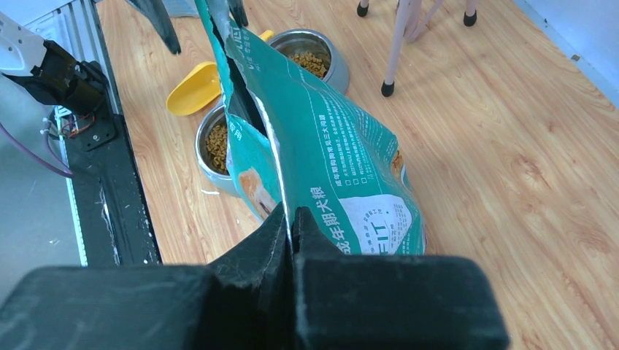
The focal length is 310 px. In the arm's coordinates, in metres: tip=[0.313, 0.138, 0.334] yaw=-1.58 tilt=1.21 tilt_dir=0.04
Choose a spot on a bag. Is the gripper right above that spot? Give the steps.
Bag: at (328, 160)
Where the gripper would land: (333, 257)
Offset right in the image ≈ 0.016 m
Offset up in the image ≈ 0.037 m
Image right, in the arm's axes = (cos(yaw), sin(yaw)) = (cos(-1.58), sin(-1.58)) = (-0.009, -1.000)
Image up, in the arm's axes = (-sin(yaw), cos(yaw)) = (1.000, -0.009)
Move = offset right × image right + offset up × image up = 0.016 × (-0.009, -1.000) + 0.037 × (1.000, -0.009) = (0.037, -0.016) m
Goal = tip + move = (0.313, 0.138) + (0.037, -0.016) = (0.350, 0.122) m
Distance to move = √(0.037² + (-0.016)²) = 0.040 m
Lined up (within 0.02 m)? 0.040 ≥ 0.02, so no
